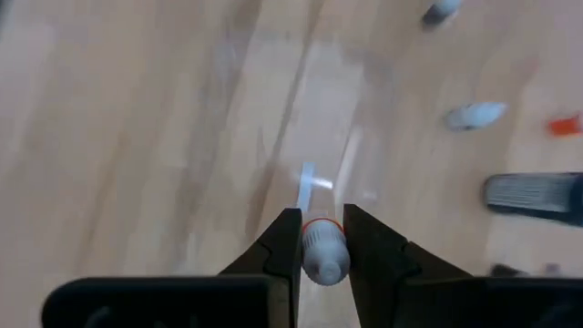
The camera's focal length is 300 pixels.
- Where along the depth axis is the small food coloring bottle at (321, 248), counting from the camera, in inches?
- around 3.2 in
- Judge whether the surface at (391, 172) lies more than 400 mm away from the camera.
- no
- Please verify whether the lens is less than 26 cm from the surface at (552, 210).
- yes
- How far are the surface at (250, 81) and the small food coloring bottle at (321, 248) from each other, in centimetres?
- around 17.9 cm
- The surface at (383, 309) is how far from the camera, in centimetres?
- around 6.7 cm
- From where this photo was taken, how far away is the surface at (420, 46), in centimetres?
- around 24.8 cm
